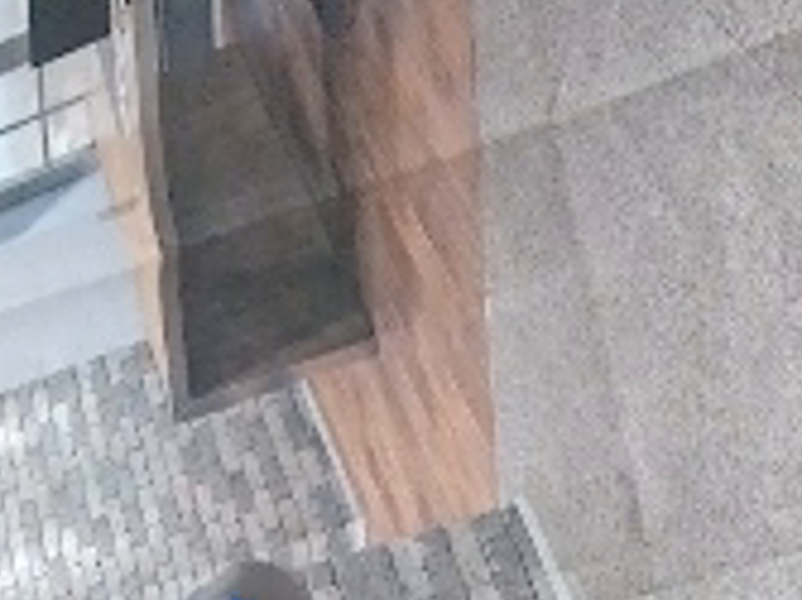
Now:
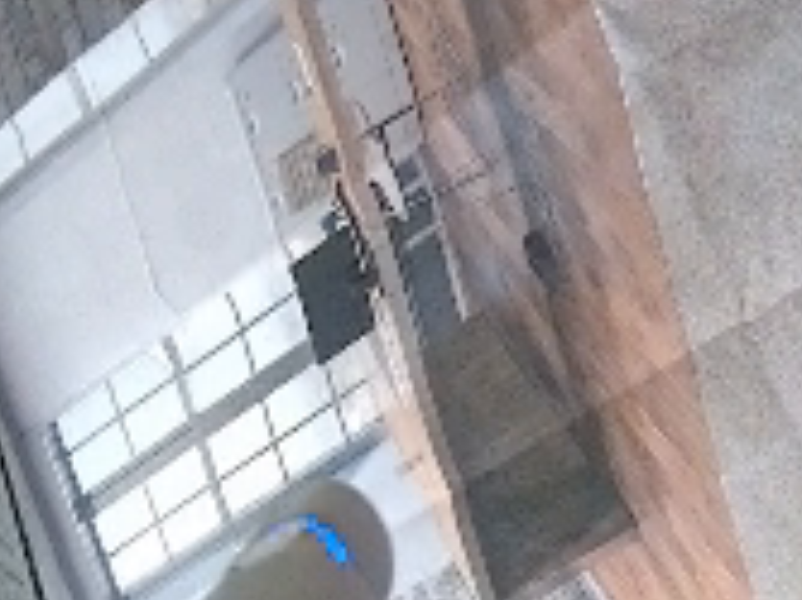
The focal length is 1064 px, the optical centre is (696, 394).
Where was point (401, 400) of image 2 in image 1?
[122, 130]
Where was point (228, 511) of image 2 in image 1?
out of view
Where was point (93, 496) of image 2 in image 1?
out of view
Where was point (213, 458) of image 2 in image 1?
out of view
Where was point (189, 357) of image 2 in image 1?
out of view
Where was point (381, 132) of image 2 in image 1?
out of view
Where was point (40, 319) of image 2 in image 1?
out of view
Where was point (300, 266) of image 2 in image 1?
out of view
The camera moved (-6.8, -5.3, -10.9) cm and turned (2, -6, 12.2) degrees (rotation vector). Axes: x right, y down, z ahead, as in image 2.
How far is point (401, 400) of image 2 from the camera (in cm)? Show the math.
In image 1: (122, 130)
Lens distortion: small, but non-square pixels can throw off triangulation
Depth ~ 72.7 cm
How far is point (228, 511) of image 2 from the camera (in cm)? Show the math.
In image 1: out of view, so can't triangulate
Depth ~ 77.4 cm
